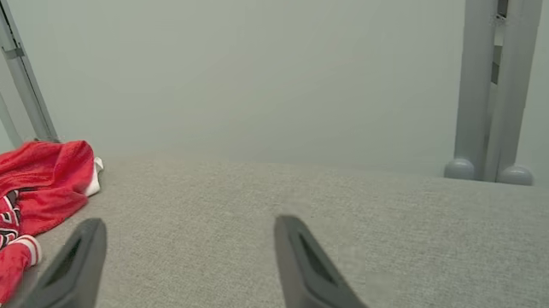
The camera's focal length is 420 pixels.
(1) What's the distance from my viewpoint to the point at <54, 160>, in cm? Tell me briefly.
Solution: 44.9 cm from the camera.
(2) How much more depth does the point at <231, 26> have than the point at <176, 244>, in cm? Tell me briefly.
Solution: Around 42.3 cm, I think.
(3) ok so the point at <242, 230> and the point at <236, 15>, which one is further away from the camera in this shot
Tell me briefly.
Solution: Looks like the point at <236, 15>.
